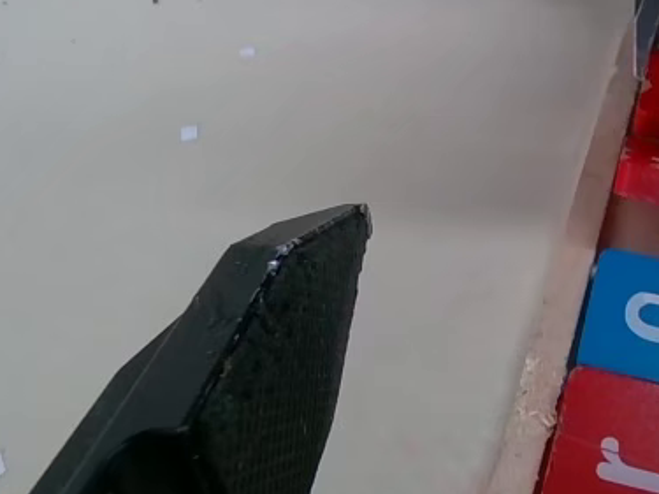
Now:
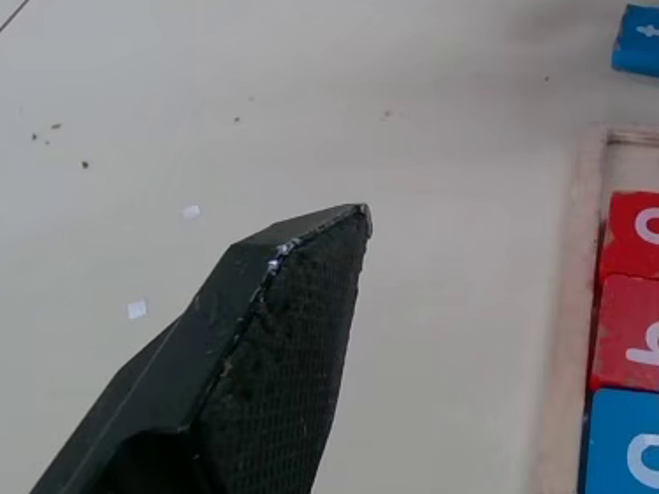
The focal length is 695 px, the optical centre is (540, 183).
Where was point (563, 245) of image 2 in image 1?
[596, 122]
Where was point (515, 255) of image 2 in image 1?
[548, 127]
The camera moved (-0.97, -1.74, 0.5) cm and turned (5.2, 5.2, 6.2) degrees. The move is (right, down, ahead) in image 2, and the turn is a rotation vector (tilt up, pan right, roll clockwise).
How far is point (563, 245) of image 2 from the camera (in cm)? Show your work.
Same point in image 1: (596, 122)
Lens distortion: small
With the camera's turn undone = (596, 122) rotated by (-5.2, -5.2, -6.2) degrees = (529, 183)
Parallax in y = 183 - 245 = -62 px
Pixels from centre = 183 - 183 = 0 px
Depth = (focal length · move down - pixels from centre · move ahead) / parallax = (695 · (-1.74) - 0 · 0.5) / (-62) = (-1209.3 - 0) / (-62) = -1209.3 / (-62) = 19.5 cm
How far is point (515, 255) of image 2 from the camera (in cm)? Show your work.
Same point in image 1: (548, 127)
Lens distortion: small
With the camera's turn undone = (548, 127) rotated by (-5.2, -5.2, -6.2) degrees = (482, 193)
Parallax in y = 193 - 255 = -62 px
Pixels from centre = 193 - 183 = 10 px
Depth = (focal length · move down - pixels from centre · move ahead) / parallax = (695 · (-1.74) - 10 · 0.5) / (-62) = (-1209.3 - 5) / (-62) = -1214.3 / (-62) = 19.6 cm
